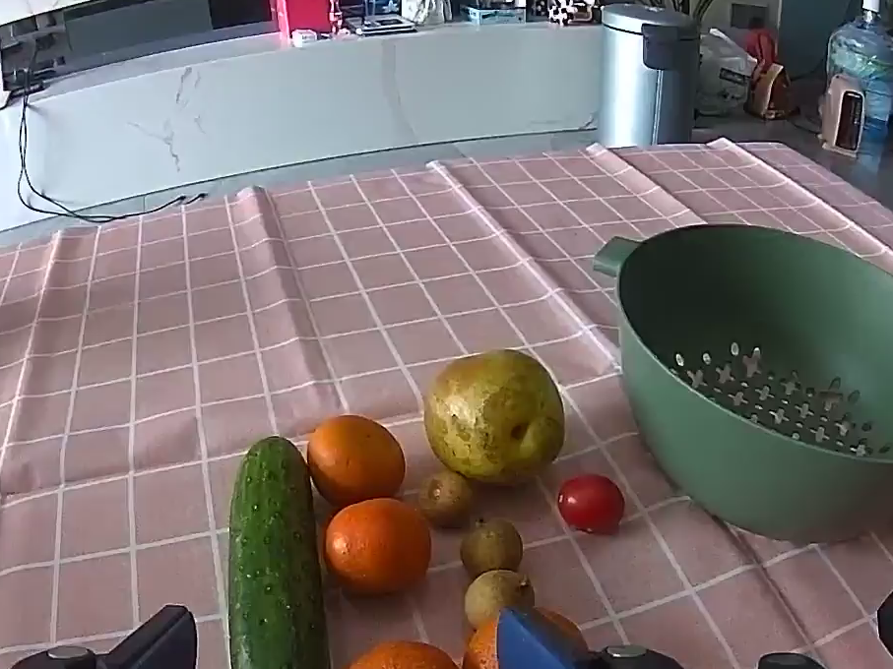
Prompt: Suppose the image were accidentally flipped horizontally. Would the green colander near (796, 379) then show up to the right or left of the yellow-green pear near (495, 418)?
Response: Left

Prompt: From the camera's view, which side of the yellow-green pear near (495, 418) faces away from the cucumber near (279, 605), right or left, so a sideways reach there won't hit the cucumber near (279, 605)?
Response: Right

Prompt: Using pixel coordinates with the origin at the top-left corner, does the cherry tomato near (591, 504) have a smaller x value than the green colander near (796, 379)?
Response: Yes

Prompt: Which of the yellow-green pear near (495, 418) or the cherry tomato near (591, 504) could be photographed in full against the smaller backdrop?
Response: The cherry tomato

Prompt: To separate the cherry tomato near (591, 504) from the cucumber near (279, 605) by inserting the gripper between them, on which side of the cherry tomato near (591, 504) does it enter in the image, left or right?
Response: Left

